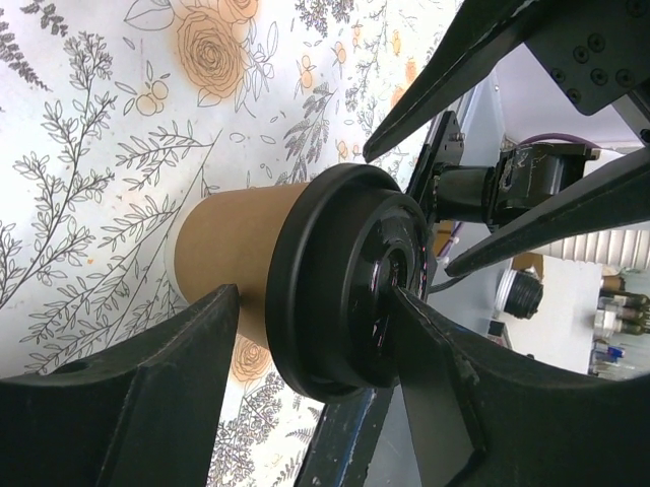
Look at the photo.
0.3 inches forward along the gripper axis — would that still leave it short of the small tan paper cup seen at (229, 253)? yes
